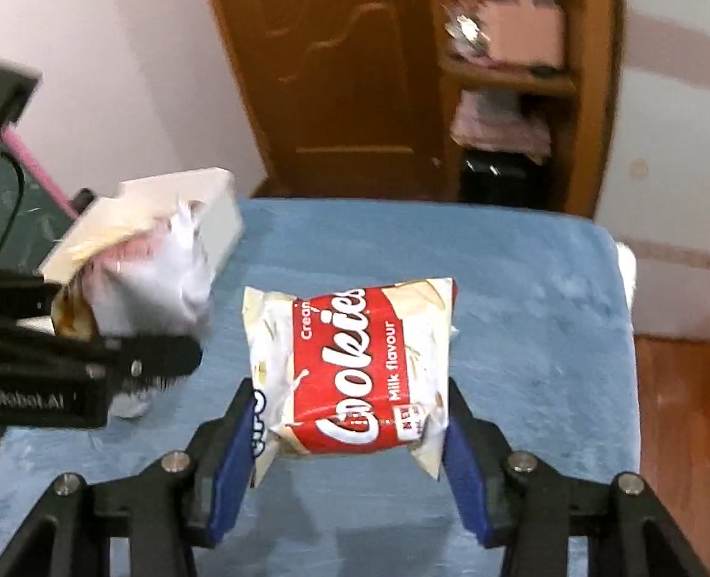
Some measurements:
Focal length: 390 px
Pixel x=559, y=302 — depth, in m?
Approx. 0.334 m
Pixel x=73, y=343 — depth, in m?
Approx. 0.110 m
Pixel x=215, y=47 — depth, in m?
Approx. 1.260 m
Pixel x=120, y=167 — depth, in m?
Approx. 1.002 m
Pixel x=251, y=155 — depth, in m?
Approx. 1.637 m
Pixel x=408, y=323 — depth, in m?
Approx. 0.119 m
